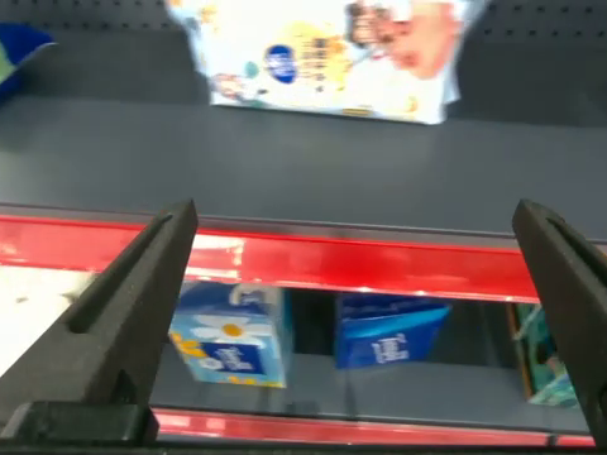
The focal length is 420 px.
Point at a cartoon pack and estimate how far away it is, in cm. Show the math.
Location: (323, 52)
Edges: (196, 62), (454, 62)
Span in the image = 454 - 196 = 258 px
Physical span ≈ 21.4 cm
Distance = focal length · physical span / span in the image = 420 · 21.4 / 258 = 34.8 cm
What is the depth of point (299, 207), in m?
0.297
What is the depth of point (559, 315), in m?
0.101
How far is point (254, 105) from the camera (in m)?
0.372
